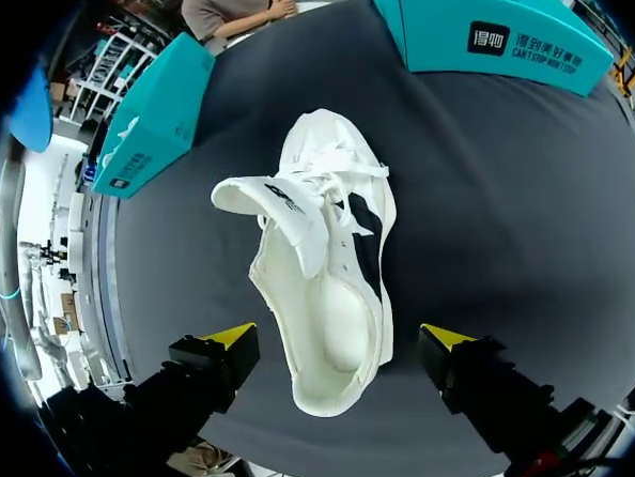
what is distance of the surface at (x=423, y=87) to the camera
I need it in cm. 21.7 centimetres.
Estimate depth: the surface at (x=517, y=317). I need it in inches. About 6.4 inches from the camera.
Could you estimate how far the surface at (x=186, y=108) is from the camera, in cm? The depth is 34.4 centimetres.
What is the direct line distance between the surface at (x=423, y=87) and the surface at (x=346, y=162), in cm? roughly 17.7 centimetres
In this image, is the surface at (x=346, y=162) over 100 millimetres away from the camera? Yes
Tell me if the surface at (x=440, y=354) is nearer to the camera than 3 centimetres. No
